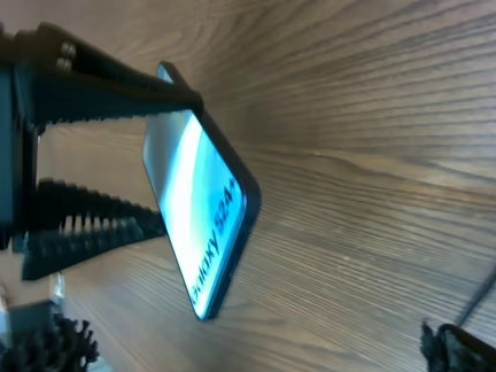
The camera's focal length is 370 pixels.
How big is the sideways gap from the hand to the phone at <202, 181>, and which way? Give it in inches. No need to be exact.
Left by 1 inch.

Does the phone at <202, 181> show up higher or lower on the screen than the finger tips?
The phone at <202, 181> is higher in the 2D image.

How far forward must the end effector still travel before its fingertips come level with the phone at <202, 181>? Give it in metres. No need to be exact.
Roughly 0.08 metres.

